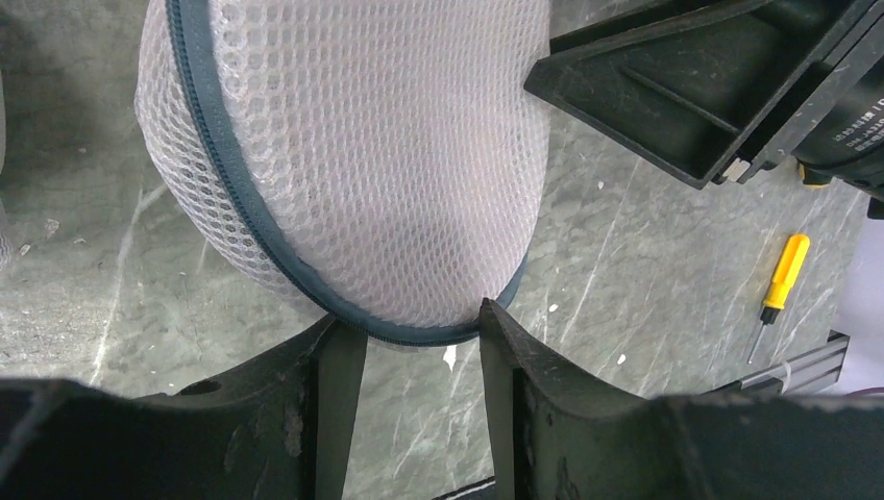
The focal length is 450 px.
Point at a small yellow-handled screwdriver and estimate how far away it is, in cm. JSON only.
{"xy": [780, 281], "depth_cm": 47.2}
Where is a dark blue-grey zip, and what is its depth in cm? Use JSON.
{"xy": [224, 177], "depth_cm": 8.4}
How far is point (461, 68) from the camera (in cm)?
14.5
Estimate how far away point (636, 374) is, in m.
0.403
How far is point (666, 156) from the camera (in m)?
0.179
